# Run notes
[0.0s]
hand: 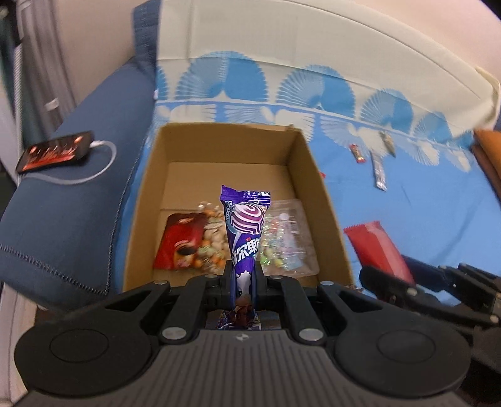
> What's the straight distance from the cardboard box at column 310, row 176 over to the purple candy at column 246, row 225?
Somewhere around 284 mm.
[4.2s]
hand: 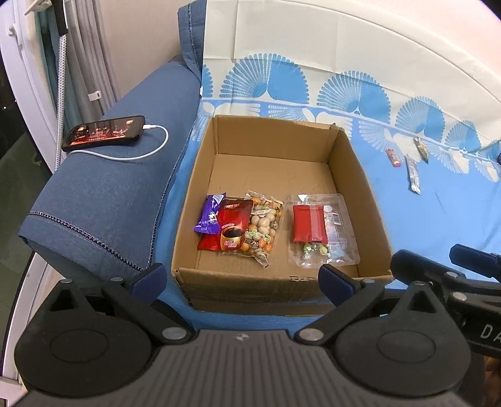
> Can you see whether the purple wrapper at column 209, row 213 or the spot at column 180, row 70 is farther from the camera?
I think the spot at column 180, row 70.
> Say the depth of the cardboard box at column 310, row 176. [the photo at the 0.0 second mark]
That's 395 mm.
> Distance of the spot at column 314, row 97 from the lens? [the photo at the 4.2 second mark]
That's 614 mm.
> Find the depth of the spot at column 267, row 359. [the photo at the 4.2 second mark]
About 50 mm.
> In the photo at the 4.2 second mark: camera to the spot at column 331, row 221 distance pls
384 mm.
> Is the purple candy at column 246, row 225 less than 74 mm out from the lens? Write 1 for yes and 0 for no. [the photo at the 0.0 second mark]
0
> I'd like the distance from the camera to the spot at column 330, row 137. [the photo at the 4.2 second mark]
453 mm.
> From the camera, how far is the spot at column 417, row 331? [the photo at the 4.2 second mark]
Somewhere near 50 mm.
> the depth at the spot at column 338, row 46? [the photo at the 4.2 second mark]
528 mm or so.
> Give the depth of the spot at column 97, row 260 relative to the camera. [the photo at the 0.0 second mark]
295 mm from the camera.
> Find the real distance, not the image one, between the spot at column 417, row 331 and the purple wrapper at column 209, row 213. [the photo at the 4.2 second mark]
318 mm or so.
